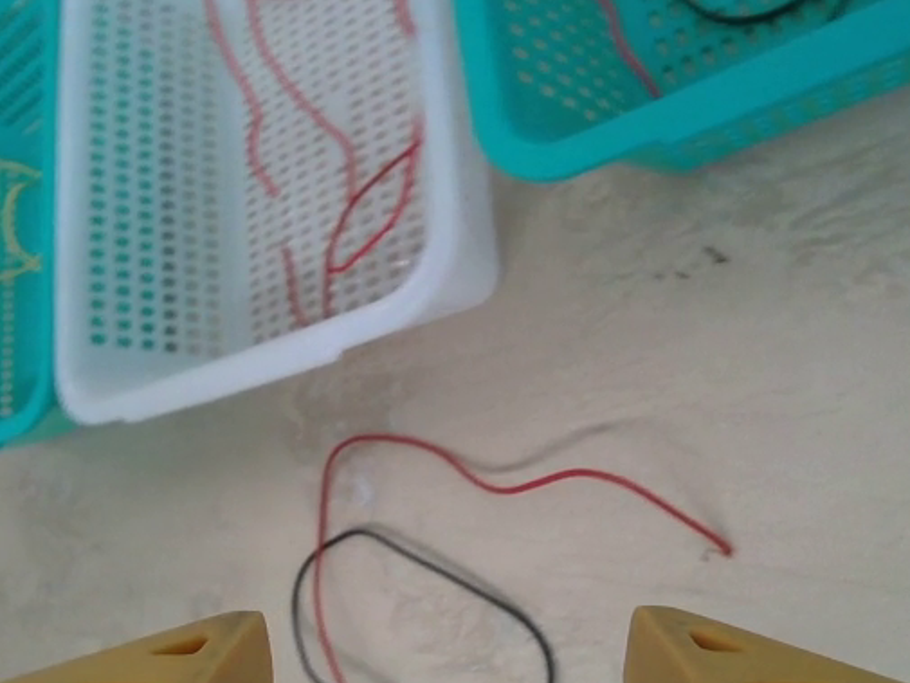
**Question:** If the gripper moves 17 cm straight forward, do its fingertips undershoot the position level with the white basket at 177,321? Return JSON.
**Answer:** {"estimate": true}

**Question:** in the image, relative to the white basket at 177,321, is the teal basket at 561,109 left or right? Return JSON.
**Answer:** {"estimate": "right"}

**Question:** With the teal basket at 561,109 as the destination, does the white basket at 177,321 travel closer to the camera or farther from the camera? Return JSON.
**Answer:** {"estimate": "closer"}

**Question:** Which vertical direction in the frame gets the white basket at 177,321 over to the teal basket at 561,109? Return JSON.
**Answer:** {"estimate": "up"}

